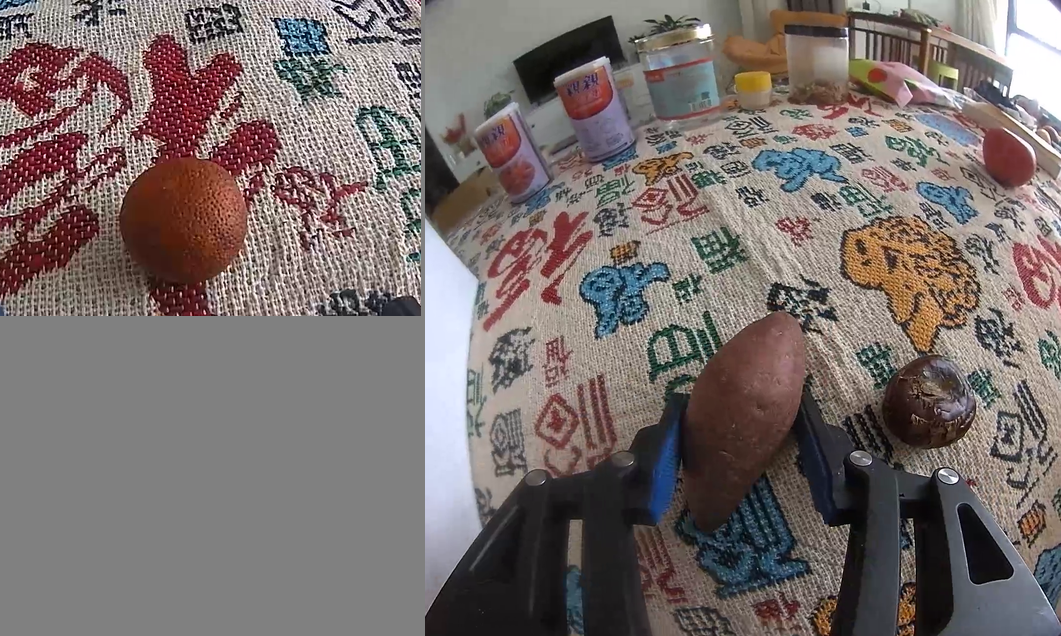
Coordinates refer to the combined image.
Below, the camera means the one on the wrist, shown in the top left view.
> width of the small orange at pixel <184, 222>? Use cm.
3.3 cm
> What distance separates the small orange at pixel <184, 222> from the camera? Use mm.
103 mm
